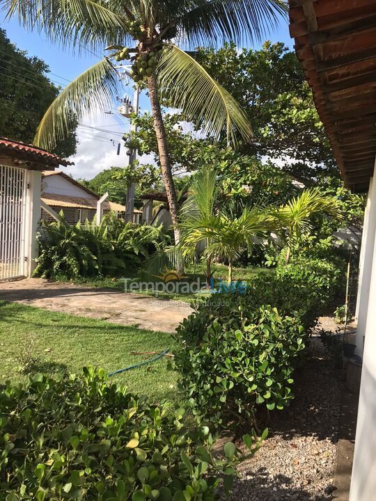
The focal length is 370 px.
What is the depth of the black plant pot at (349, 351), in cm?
428.9
